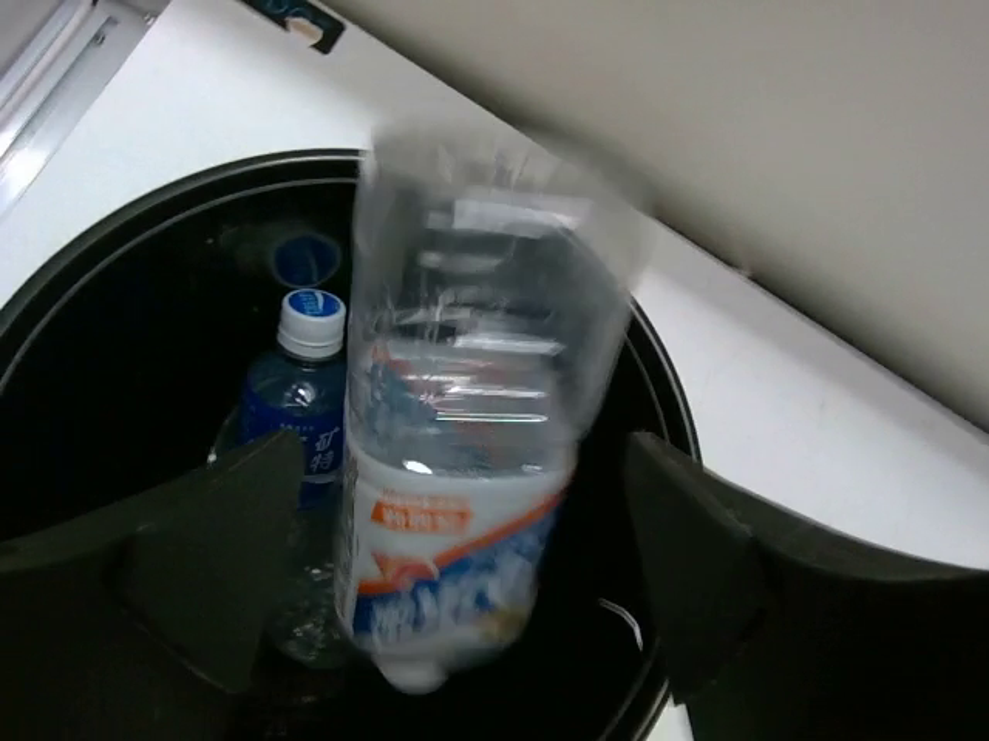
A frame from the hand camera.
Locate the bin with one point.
93,307

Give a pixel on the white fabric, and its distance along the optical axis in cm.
not in the image

